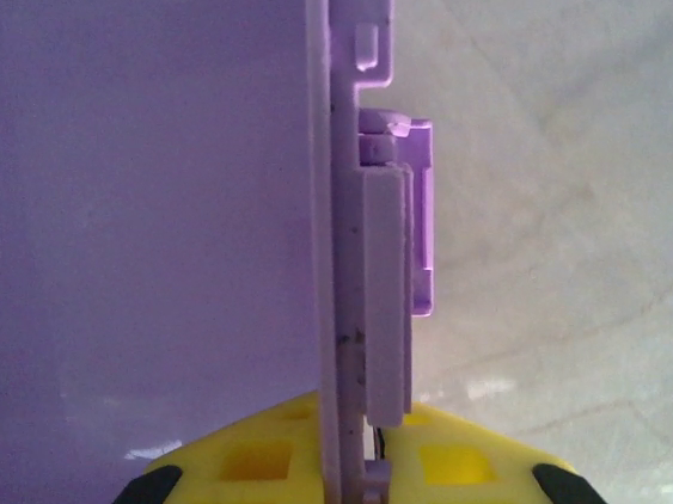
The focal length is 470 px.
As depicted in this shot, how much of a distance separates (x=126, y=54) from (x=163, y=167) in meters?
0.030

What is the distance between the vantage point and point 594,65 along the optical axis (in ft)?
0.377

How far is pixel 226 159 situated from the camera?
12.3 cm

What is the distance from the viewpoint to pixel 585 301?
129mm

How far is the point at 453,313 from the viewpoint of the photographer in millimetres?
132

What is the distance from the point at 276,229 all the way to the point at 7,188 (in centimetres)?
7.5

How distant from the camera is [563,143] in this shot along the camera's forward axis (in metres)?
0.120

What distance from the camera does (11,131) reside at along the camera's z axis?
4.95 inches

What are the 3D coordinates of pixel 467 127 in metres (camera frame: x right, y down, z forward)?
(0.034, -0.032, 0.120)

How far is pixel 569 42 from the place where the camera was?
114mm

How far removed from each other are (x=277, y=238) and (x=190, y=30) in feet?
0.187

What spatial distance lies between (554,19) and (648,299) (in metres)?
0.080

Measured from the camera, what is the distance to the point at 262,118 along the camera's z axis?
12.0 cm

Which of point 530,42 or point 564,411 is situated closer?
point 530,42

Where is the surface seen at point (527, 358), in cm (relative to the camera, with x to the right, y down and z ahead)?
(5.5, 3.1, 13.4)

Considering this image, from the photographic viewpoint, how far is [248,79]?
11.8 cm

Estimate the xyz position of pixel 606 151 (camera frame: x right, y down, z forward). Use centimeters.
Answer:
(7.1, -2.6, 11.9)

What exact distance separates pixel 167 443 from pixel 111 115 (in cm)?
9.5

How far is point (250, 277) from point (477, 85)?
78mm
